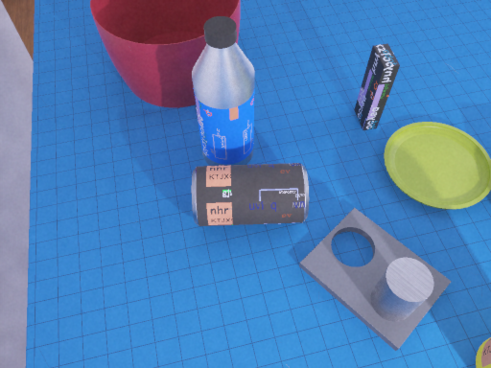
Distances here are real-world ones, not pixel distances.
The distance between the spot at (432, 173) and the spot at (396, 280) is 19.8 cm.
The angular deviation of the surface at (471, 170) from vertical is 90 degrees.
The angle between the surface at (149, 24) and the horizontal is 78 degrees.
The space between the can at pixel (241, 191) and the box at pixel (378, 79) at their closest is 12.3 cm.
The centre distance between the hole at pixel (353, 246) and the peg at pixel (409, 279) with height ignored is 6.8 cm.
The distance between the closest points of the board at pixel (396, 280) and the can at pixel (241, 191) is 2.8 cm.
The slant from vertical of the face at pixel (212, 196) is 56 degrees.
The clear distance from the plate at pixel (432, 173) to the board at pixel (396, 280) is 5.8 cm.
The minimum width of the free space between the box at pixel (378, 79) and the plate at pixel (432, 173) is 2.3 cm.
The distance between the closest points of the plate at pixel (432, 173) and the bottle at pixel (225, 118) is 16.1 cm.
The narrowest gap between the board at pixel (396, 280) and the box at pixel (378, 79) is 12.4 cm.
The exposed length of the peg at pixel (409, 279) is 6.0 cm.
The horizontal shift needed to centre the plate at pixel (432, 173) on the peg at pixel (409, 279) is 19.3 cm.
